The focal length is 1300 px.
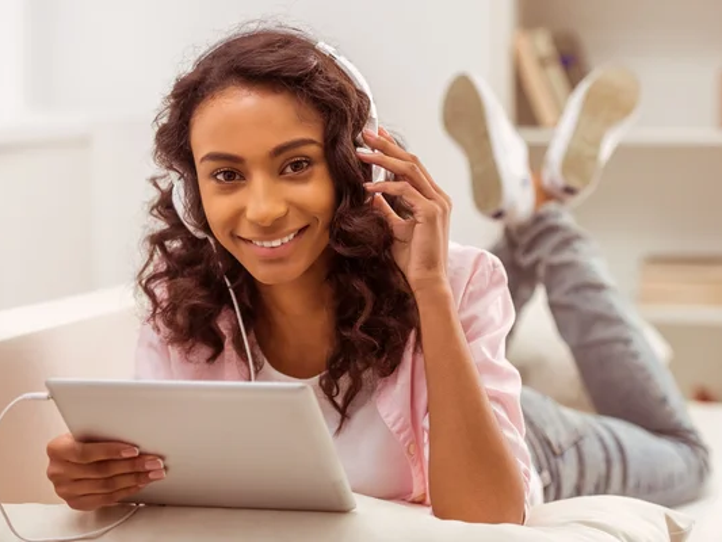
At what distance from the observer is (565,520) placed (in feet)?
4.07

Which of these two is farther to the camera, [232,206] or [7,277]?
[7,277]

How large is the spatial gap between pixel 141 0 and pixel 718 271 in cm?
166

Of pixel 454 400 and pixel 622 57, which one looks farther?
pixel 622 57

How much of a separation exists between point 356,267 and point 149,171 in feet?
6.83

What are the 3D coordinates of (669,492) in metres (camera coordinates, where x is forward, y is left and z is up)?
(1.94, -0.46, -0.33)

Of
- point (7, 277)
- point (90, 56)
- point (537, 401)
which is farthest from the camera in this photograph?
point (90, 56)

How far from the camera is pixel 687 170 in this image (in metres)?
3.47

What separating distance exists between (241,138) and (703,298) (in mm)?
2270

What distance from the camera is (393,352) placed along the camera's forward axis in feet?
4.53

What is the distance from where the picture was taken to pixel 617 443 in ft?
6.34

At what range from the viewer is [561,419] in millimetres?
1879

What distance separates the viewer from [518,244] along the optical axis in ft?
7.44

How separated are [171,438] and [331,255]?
0.35 metres

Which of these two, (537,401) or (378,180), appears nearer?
(378,180)

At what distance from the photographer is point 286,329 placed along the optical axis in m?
1.46

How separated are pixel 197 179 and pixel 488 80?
6.30ft

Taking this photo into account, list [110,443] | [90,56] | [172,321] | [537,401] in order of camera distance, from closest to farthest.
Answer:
[110,443]
[172,321]
[537,401]
[90,56]

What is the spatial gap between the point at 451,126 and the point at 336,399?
3.20ft

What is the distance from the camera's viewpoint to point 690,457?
77.8 inches

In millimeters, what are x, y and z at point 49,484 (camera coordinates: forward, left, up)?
(1508, 364, -249)

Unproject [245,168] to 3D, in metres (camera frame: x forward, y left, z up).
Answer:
(1.28, 0.11, 0.10)

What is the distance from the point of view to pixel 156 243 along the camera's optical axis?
151cm
